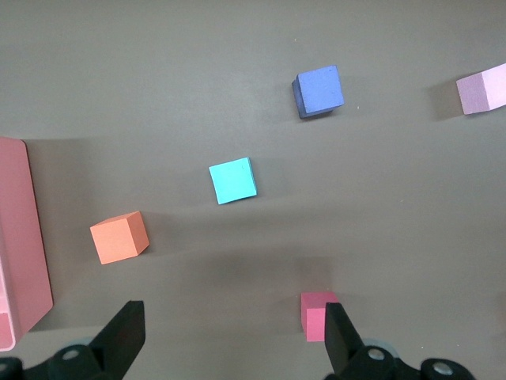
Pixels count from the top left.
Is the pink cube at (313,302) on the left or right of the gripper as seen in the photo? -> Right.
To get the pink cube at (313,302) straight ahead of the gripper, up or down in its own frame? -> Down.
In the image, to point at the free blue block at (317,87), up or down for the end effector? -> Up.
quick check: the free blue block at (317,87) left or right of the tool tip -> Right.
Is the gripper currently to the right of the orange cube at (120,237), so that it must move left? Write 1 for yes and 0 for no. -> 1
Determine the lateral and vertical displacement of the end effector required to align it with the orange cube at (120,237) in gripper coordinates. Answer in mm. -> Left: 199 millimeters, down: 32 millimeters.
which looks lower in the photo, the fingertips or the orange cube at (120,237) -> The fingertips.
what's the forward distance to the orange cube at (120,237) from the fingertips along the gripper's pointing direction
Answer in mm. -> About 305 millimeters.
